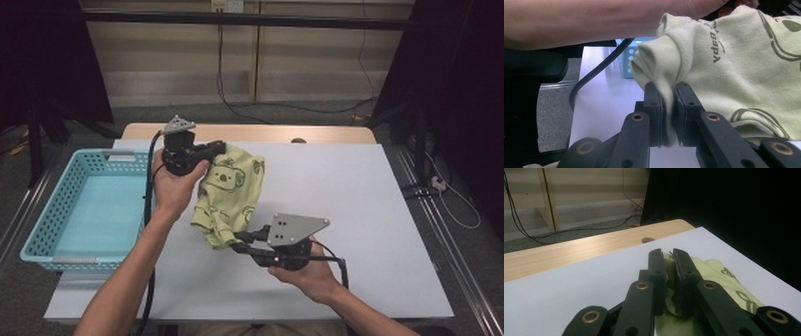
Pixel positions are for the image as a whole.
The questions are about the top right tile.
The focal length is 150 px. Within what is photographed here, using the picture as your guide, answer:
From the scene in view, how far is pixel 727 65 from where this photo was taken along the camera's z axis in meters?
0.103

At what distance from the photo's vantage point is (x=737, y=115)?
0.305ft

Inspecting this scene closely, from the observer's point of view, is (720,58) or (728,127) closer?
(728,127)

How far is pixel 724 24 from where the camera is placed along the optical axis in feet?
0.371

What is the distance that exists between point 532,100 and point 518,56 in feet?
0.306

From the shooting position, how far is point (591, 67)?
1.188ft

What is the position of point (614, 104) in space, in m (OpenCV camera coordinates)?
(-0.071, 0.040, 0.283)

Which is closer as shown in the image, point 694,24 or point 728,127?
point 728,127

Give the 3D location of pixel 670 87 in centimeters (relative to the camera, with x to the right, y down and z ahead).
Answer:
(1.2, 0.3, 9.6)

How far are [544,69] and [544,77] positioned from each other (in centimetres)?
1.7

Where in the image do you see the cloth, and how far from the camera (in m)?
(727, 59), 0.106 m

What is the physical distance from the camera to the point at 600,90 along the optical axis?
30.9 centimetres

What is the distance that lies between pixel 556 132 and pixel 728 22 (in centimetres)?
112.7

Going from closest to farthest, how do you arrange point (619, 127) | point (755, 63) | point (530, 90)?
point (755, 63) < point (619, 127) < point (530, 90)

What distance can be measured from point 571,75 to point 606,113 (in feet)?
4.310

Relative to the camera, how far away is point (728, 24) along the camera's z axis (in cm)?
11.3

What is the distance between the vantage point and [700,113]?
0.075 meters

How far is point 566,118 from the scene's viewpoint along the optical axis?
1.041m
